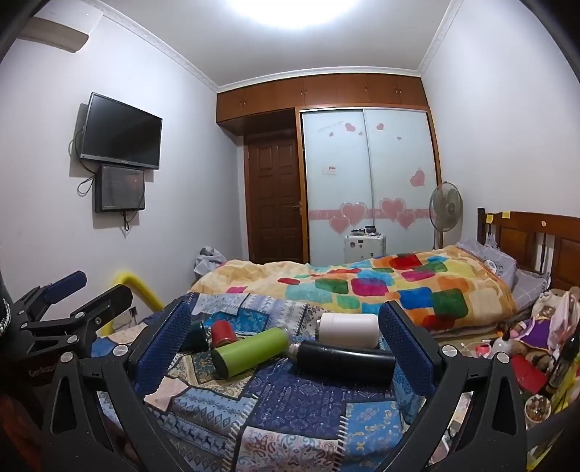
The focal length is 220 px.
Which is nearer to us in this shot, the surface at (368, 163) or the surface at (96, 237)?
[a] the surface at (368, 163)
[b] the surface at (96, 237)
b
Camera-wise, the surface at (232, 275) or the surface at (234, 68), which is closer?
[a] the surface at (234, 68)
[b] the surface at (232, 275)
b
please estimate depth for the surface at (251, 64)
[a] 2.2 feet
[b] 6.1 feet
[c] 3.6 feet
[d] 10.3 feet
b
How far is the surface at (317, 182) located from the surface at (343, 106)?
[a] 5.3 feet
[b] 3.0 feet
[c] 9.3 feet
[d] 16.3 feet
b
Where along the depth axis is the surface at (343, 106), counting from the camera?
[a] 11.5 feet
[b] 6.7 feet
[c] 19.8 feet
b
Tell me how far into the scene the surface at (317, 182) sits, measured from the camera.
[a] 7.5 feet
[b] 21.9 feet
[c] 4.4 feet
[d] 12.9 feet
a
